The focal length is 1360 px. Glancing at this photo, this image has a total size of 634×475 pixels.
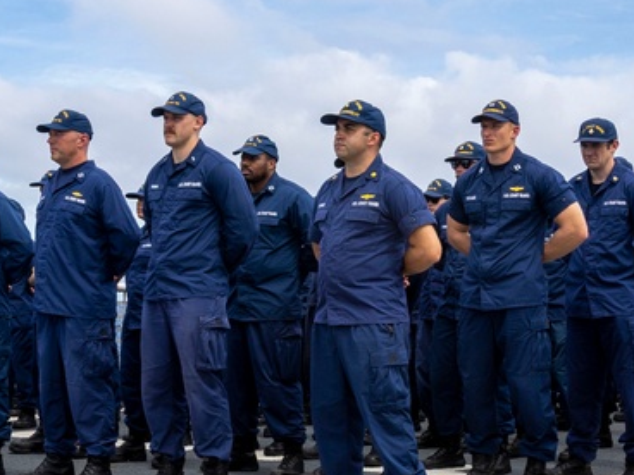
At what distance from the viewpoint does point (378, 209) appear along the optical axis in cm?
651

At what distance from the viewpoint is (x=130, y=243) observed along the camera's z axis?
796cm

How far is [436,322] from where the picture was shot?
30.1 feet

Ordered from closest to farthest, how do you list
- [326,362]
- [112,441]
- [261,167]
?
[326,362] < [112,441] < [261,167]

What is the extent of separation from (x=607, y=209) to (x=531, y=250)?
5.79 ft

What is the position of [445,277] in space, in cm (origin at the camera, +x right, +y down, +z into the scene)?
(98, 31, 1030)

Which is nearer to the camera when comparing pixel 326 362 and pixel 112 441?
pixel 326 362

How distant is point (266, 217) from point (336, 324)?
2.74m

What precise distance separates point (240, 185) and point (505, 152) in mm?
1444

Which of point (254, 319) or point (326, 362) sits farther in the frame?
point (254, 319)

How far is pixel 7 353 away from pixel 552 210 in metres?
3.44

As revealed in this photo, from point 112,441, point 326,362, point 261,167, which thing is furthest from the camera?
point 261,167

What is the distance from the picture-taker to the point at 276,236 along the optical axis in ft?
29.7

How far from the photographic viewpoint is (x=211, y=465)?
23.1 feet

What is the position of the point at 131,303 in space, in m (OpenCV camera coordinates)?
(-1.30, 0.47, 9.59)

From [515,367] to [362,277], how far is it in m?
1.15

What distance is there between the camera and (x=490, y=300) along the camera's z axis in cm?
712

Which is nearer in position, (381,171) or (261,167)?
(381,171)

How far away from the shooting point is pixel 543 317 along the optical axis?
7.06 m

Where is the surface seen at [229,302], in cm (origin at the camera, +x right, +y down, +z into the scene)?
(-57, 43, 895)

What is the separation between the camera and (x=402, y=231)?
6497 mm

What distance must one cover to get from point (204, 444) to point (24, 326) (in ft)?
15.7

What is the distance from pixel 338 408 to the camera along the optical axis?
6.51 m
